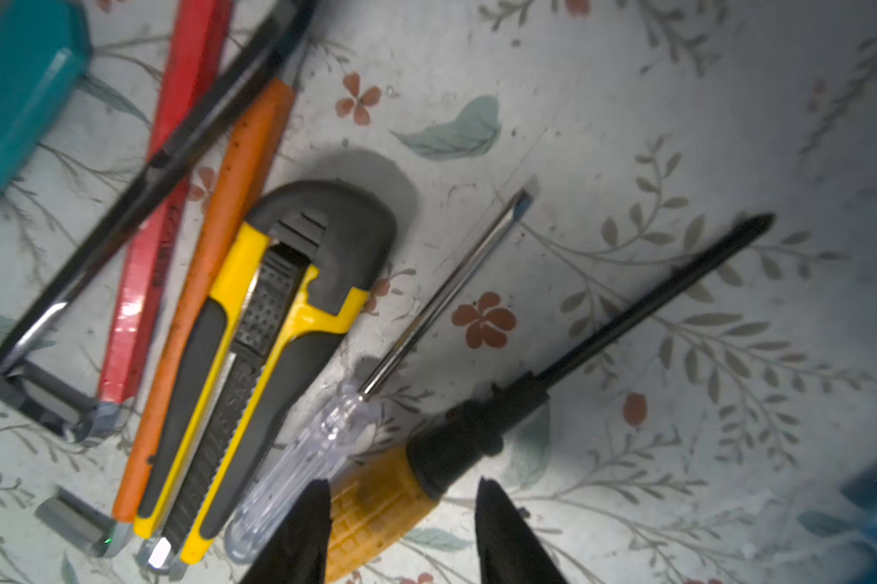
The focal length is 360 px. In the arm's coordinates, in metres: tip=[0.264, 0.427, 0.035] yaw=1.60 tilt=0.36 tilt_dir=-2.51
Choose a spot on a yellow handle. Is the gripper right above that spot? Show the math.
Yellow handle: pixel (382, 515)
Spot straight below the gripper: (405, 482)
Offset right in the picture ~ -0.006 m
Offset up in the picture ~ -0.010 m
Picture right, in the arm's axes = (cos(yaw), sin(yaw)) = (cos(1.60), sin(1.60)) = (-0.029, 1.000)
Picture up, in the arm's axes = (-sin(yaw), cos(yaw)) = (-1.000, -0.029)
Move = offset right * picture right + offset up * picture up = -0.006 * (-0.029, 1.000) + (-0.010) * (-1.000, -0.029) = (0.010, -0.006) m
Goal = tip + move = (0.264, 0.427) + (0.010, -0.006) = (0.274, 0.421) m
Length of the move = sqrt(0.010**2 + (-0.006)**2) = 0.012 m
Lined up (within 0.02 m)? 0.012 < 0.02, so yes
